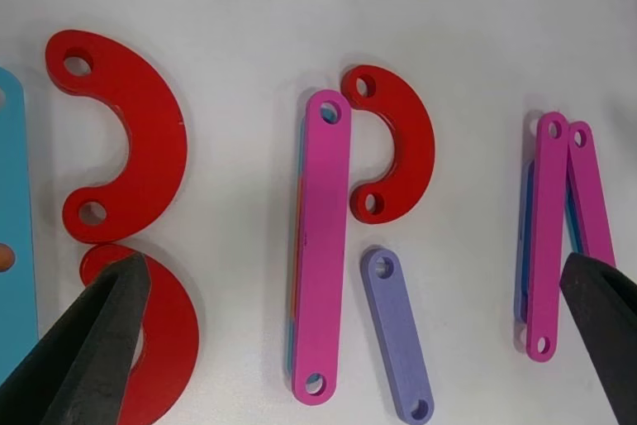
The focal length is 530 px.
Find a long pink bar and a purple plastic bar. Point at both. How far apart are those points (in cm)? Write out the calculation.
Long pink bar: at (552, 128), depth ≈ 28.0 cm
Purple plastic bar: at (379, 265), depth ≈ 24.7 cm
Gap across the image ≈ 12.0 cm
Depth gap = 28.0 - 24.7 = 3.3 cm
Distance = sqrt(gap across the image^2 + depth gap^2) = sqrt(12.0^2 + 3.3^2) = 12.4 cm
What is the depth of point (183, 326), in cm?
20.2
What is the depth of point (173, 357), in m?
0.202
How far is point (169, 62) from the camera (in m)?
0.201
